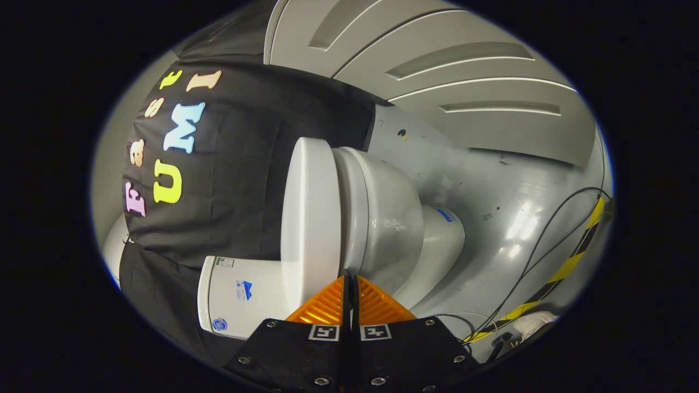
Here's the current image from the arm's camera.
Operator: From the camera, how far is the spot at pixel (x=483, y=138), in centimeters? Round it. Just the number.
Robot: 25
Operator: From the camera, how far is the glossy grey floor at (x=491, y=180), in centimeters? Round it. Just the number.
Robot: 35
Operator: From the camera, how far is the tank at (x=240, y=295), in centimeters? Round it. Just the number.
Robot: 34
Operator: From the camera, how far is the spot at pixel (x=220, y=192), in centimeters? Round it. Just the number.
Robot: 84
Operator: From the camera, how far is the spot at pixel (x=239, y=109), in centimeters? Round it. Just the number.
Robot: 74
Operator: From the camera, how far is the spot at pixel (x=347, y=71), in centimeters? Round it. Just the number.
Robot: 18
